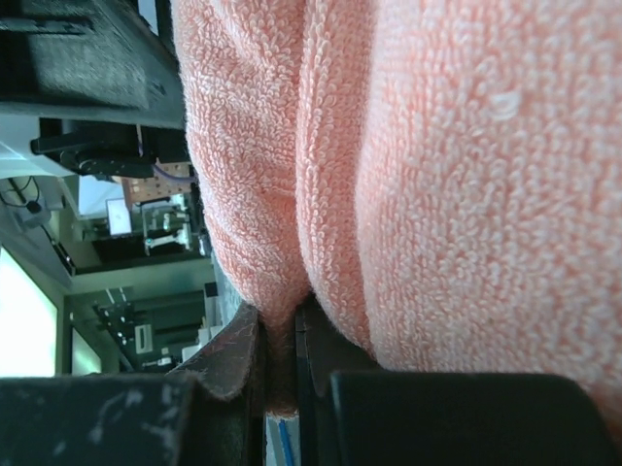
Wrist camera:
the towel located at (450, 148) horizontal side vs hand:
Right
